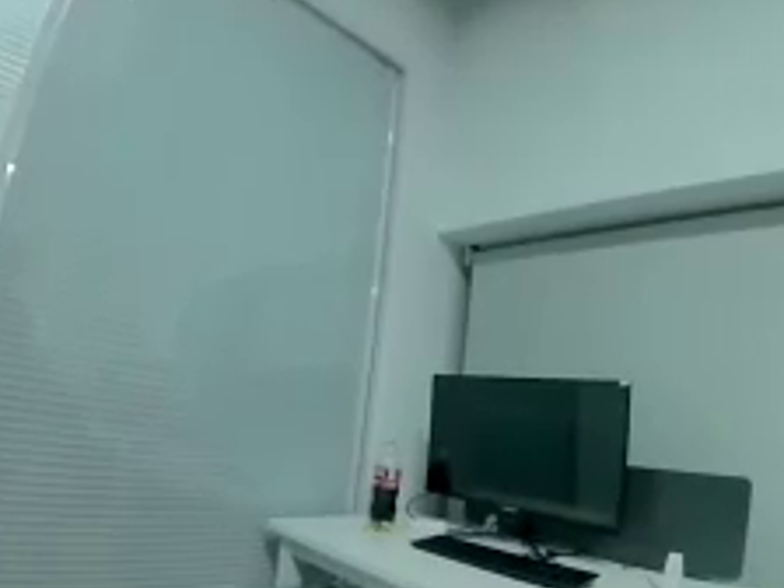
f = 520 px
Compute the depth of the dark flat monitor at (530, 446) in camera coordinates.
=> Approximately 132.4 cm
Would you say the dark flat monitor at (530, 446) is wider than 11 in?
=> Yep
